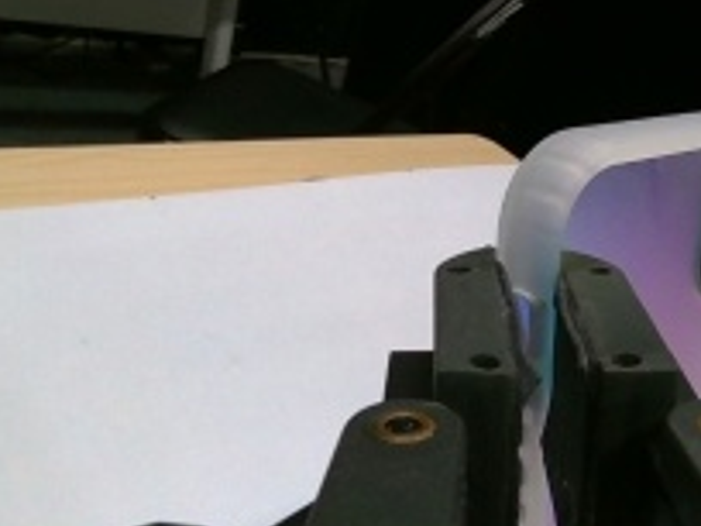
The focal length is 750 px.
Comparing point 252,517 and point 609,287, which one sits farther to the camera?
point 252,517

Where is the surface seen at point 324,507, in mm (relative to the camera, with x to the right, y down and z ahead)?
(-2, 21, 63)

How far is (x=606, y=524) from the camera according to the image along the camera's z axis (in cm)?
8.0

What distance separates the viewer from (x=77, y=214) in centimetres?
43.3

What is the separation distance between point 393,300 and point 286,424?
12.4 cm

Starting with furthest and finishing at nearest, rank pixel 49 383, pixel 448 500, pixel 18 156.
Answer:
pixel 18 156, pixel 49 383, pixel 448 500

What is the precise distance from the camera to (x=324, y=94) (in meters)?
1.23

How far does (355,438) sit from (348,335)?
33.0 centimetres

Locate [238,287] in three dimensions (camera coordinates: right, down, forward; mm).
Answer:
(-58, 14, 415)

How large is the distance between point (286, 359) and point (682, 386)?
308mm

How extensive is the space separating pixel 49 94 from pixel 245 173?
1.59 metres

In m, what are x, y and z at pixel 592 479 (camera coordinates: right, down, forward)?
(0.027, 0.024, 0.080)

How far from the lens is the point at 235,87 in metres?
1.17

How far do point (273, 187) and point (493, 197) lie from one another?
18.1cm

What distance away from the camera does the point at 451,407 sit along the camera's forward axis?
82mm

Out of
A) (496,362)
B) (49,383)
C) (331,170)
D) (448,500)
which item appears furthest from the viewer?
(331,170)

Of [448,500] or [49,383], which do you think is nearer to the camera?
[448,500]

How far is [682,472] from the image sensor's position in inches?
2.57

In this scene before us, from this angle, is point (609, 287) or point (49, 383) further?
point (49, 383)

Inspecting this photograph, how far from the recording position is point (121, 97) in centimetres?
205.3

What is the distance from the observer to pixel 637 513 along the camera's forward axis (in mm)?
79

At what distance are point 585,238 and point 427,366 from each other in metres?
0.06

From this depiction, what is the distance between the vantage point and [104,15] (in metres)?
1.74
